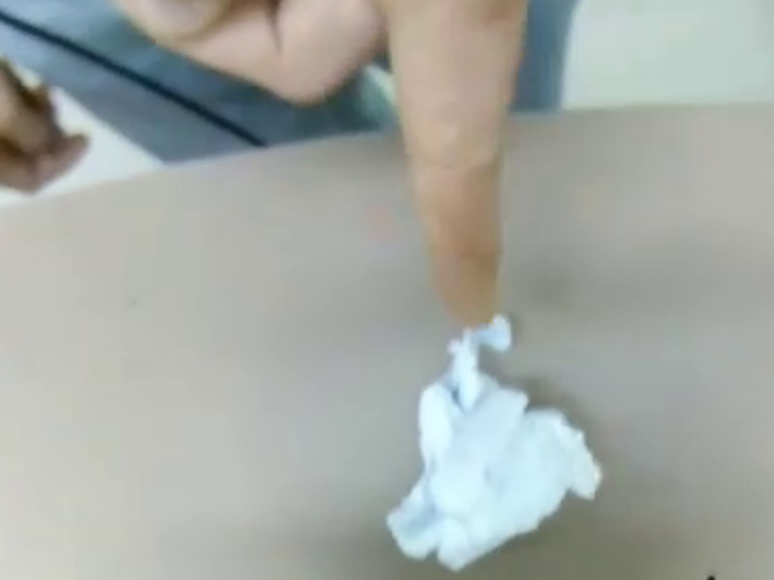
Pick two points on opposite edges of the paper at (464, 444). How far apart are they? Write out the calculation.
Real size ≈ 4.9 cm
Opposite edges: (430, 384), (516, 534)
Size in the image = √((516 - 430)² + (534 - 384)²) = 173 px
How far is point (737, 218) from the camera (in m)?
0.226
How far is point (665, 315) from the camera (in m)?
0.230
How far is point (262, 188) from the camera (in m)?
0.253
